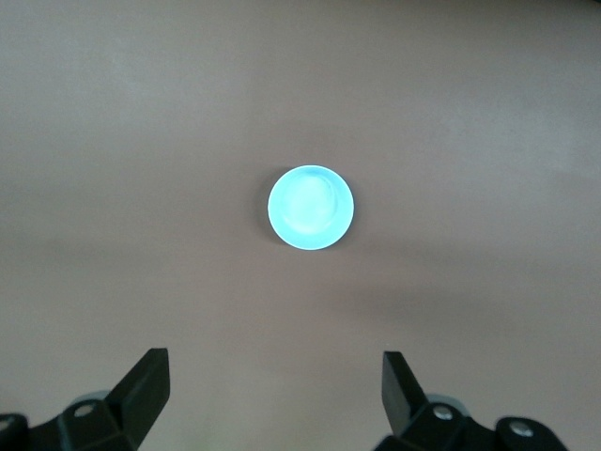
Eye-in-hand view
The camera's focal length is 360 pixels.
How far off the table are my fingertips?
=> The fingertips are 0.397 meters off the table.
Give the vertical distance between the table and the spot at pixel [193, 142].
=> Relative to the table, the height of the spot at pixel [193, 142] is 0.000 meters.
